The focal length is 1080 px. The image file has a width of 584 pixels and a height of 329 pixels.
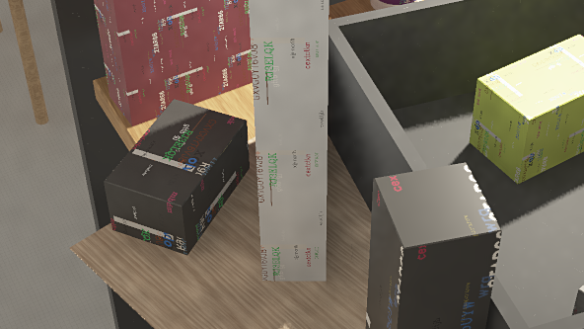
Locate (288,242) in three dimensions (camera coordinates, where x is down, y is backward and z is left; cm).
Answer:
(6.5, -89.1, 0.3)

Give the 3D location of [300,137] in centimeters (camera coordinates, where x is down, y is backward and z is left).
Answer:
(-2.0, -81.3, -0.6)

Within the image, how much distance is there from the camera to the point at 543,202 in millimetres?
986

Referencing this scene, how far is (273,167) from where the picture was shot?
83.4 centimetres

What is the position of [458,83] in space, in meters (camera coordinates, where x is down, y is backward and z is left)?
(-0.082, -1.092, -0.169)

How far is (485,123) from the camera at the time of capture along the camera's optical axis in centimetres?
101.1

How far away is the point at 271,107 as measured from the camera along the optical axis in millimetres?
793

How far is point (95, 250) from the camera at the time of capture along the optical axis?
3.130 feet

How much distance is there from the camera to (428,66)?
106.4 cm

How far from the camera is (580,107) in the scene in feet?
3.23

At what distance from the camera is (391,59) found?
41.02 inches

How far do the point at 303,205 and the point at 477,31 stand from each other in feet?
1.01

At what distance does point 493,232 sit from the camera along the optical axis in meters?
0.69
